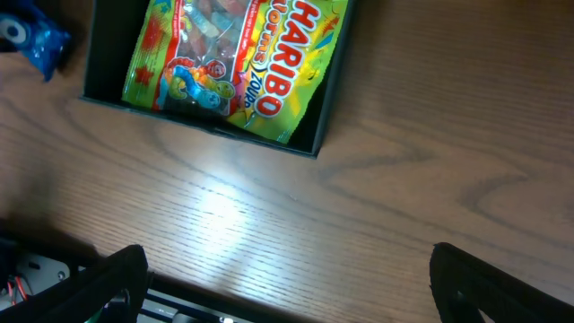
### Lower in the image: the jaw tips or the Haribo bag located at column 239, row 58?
the jaw tips

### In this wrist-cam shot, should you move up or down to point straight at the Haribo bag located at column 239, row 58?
up

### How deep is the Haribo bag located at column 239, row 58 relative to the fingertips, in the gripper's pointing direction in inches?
8.3 inches

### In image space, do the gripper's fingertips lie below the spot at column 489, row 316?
no

